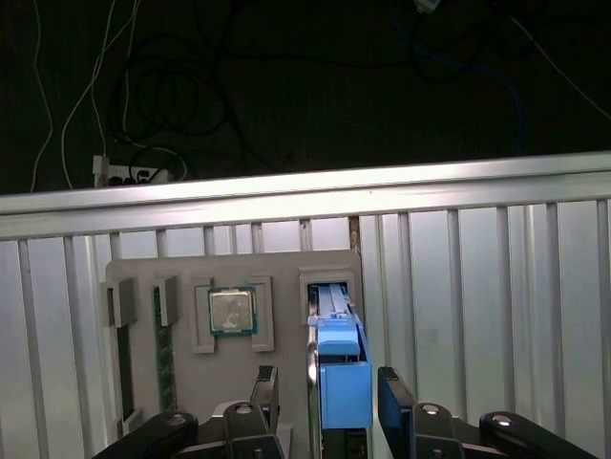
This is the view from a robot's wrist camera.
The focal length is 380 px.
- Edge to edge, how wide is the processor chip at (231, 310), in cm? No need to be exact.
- 4 centimeters.
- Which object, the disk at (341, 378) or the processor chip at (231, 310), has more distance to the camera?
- The processor chip.
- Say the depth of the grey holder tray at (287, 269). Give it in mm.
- 303 millimeters.
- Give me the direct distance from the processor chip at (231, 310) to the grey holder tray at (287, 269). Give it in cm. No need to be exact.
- 5 centimeters.
